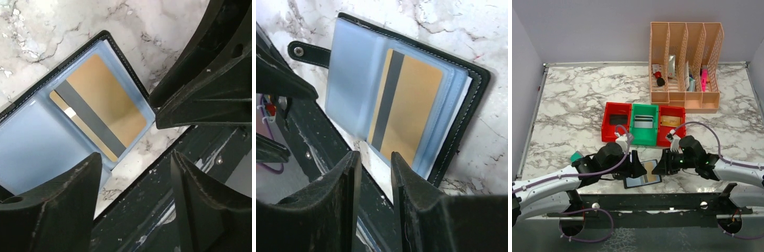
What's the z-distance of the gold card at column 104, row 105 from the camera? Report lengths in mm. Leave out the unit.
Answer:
205
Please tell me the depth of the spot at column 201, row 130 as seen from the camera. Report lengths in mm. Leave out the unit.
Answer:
305
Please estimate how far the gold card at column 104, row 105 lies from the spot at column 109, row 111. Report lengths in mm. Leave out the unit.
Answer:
8
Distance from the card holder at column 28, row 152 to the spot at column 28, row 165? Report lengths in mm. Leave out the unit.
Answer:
9
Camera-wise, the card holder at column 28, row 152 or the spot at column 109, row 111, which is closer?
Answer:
card holder at column 28, row 152
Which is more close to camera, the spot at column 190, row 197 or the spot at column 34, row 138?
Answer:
spot at column 190, row 197
